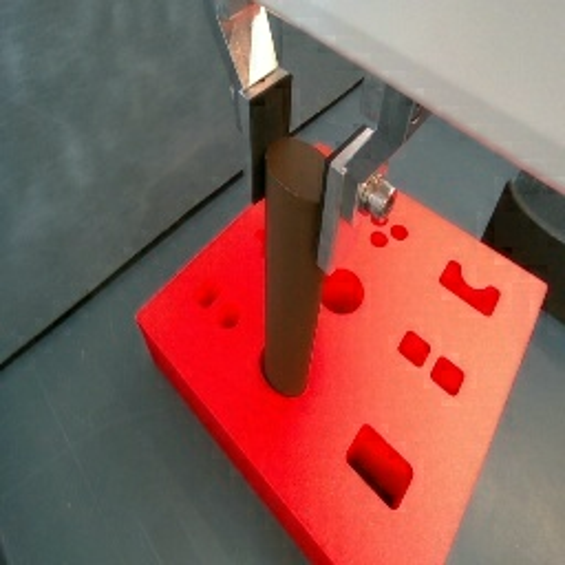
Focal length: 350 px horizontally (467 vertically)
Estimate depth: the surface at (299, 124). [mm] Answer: 457mm
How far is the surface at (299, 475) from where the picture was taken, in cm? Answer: 20cm
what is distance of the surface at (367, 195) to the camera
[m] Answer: 0.11m
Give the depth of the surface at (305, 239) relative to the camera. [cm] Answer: 14cm
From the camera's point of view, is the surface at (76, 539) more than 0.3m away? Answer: No
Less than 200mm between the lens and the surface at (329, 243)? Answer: Yes
